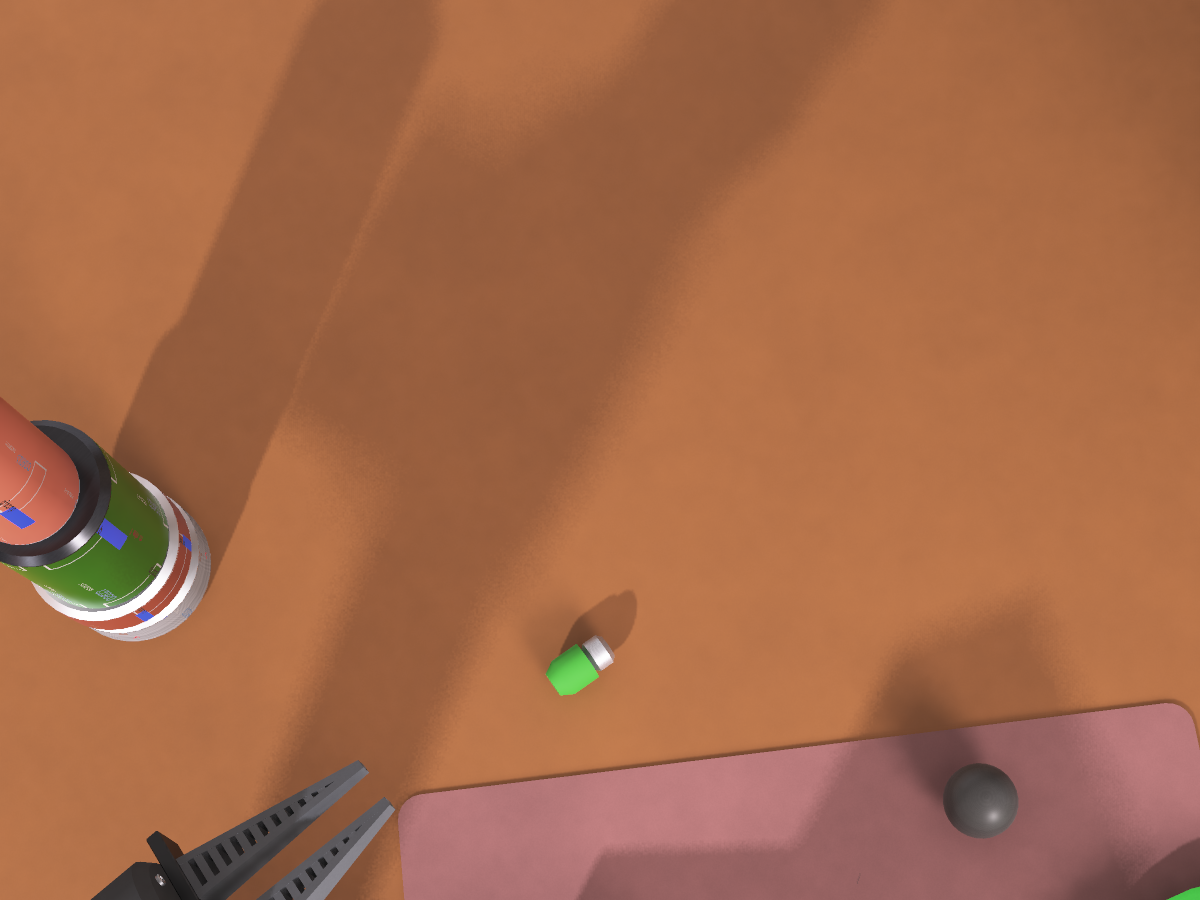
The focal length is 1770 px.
Estimate how far from the lens the spot at pixel [924, 559] is. Answer in centimeters. No need to be exact. Just the number.
101
If I'm looking through this camera, how far away is the spot at pixel [60, 570]? Answer in centimeters. No need to be exact. Just the number.
86
The can at [97, 532] and the ball at [980, 800]: distance? Answer in centimeters. No need to be exact. Just the number.
47
Using depth, how far is the spot at pixel [223, 819] from the plug at [579, 665]? Answer in centimeters. No need to be exact. Just the number.
22
Hey, which is nearer the camera, the spot at pixel [239, 846] or the plug at [579, 665]?
spot at pixel [239, 846]
